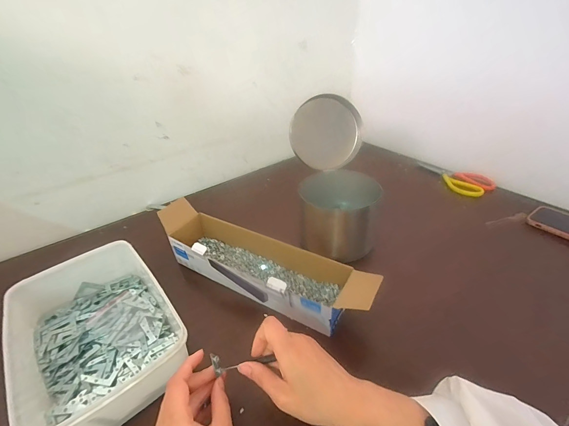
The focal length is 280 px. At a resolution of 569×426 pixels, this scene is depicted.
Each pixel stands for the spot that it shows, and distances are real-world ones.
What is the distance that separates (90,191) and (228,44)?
482mm

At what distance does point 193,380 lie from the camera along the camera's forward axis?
306mm

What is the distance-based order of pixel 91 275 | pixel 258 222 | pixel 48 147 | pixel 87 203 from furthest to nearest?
pixel 258 222
pixel 87 203
pixel 48 147
pixel 91 275

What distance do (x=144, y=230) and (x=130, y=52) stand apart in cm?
39.1

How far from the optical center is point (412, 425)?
0.27 m

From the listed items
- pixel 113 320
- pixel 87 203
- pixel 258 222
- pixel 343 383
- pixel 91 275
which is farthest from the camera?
pixel 258 222

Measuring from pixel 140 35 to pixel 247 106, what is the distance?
29.1 cm

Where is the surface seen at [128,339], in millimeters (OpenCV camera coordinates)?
(-221, 180, 403)

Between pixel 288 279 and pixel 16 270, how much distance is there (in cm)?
56.8

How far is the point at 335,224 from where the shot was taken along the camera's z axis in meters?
0.52

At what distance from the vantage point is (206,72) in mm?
686

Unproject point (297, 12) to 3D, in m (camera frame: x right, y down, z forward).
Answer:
(0.036, -0.540, 0.766)

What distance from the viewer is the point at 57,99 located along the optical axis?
22.11 inches

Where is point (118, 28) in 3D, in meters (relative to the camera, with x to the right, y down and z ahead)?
(-0.329, -0.366, 0.564)

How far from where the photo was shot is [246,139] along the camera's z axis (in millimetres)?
832

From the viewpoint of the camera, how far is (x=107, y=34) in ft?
1.84

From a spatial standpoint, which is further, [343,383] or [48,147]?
[48,147]

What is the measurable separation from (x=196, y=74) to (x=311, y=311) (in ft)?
1.95

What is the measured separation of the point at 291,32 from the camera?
754 millimetres

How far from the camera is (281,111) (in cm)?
85.9

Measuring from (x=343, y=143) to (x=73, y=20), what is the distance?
0.56m

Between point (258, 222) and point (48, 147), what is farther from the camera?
point (258, 222)

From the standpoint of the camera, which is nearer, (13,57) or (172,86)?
(13,57)
